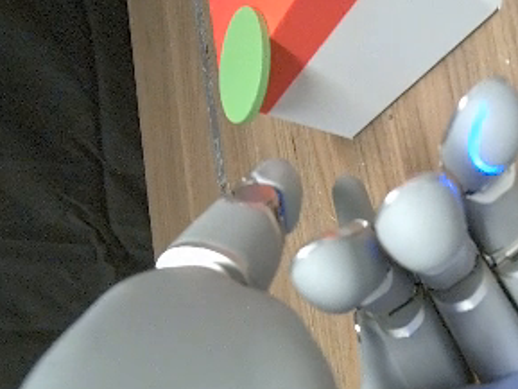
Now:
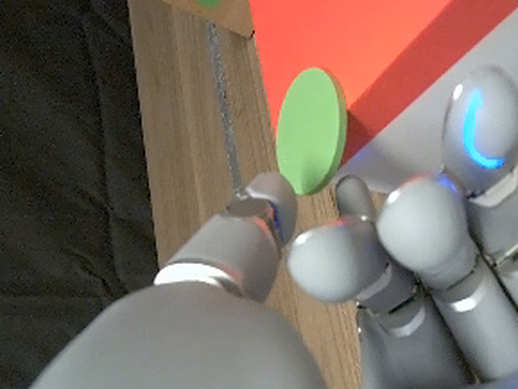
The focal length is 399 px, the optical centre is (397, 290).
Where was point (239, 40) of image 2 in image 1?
out of view
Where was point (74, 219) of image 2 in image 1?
[69, 170]
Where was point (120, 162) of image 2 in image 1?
[115, 117]
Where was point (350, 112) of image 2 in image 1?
[273, 43]
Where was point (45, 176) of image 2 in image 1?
[42, 127]
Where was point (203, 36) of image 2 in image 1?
out of view
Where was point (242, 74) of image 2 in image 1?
hidden
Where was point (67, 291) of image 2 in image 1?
[63, 237]
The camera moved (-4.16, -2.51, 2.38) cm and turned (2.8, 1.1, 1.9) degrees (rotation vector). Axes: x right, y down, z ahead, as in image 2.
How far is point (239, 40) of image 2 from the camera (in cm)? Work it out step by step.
Match in image 1: out of view, so can't triangulate
Depth by eye ≈ 37.7 cm
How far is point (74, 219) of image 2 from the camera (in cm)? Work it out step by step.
Match in image 1: (69, 170)
Lens distortion: small, but non-square pixels can throw off triangulation
Depth by eye ≈ 52.7 cm
